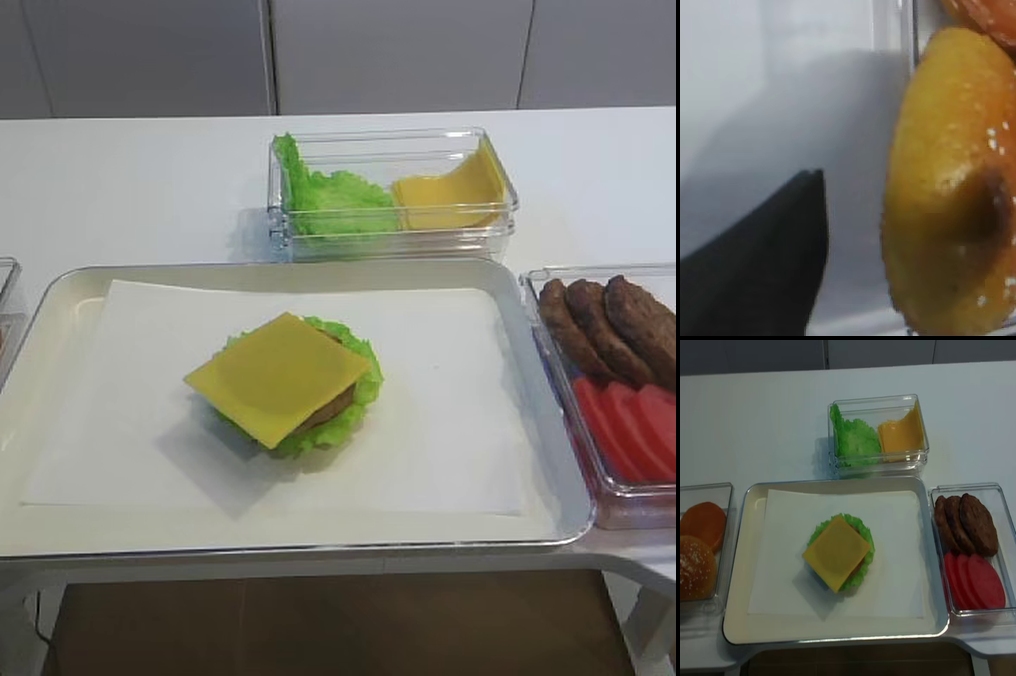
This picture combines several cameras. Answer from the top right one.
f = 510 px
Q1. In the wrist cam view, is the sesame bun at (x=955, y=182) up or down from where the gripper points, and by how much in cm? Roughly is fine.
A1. up: 1cm

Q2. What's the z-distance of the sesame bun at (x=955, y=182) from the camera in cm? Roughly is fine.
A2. 12cm

